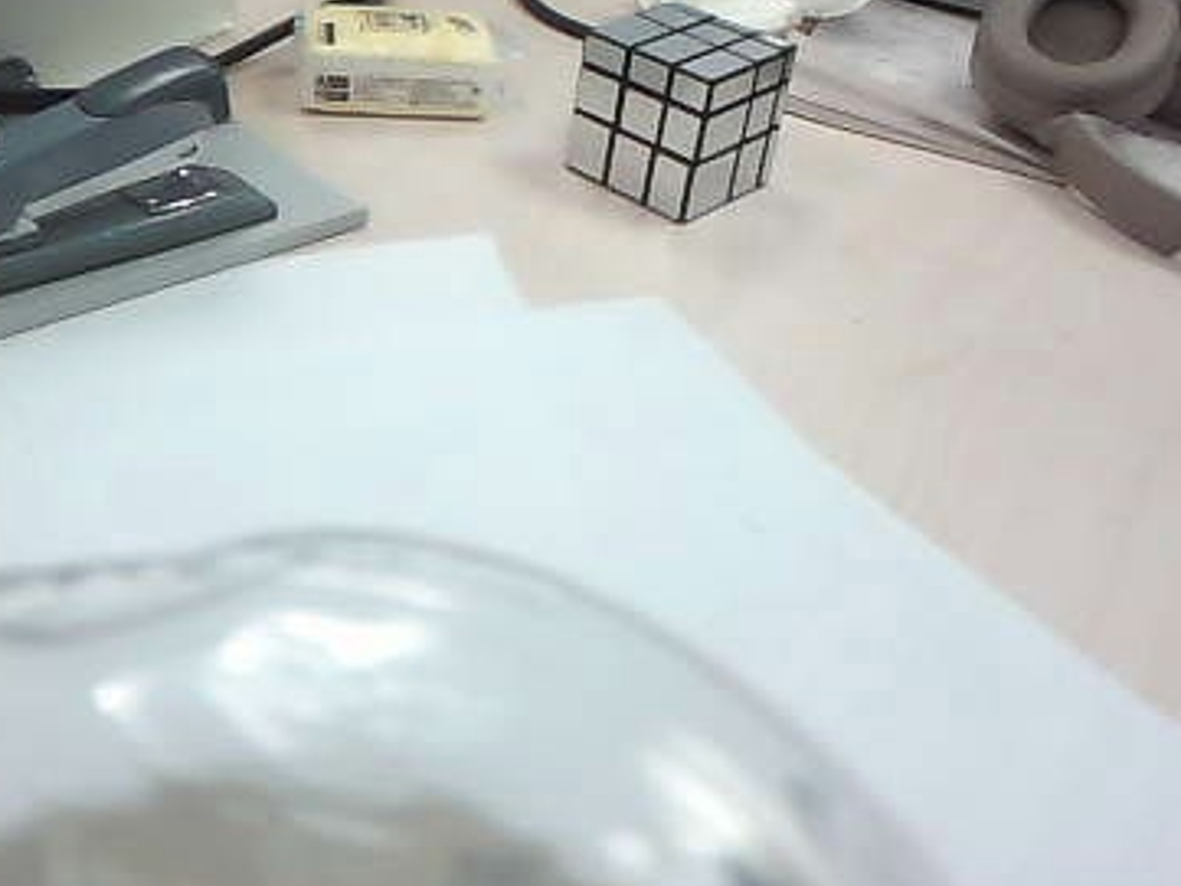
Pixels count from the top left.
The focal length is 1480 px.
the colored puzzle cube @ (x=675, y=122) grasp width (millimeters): 75
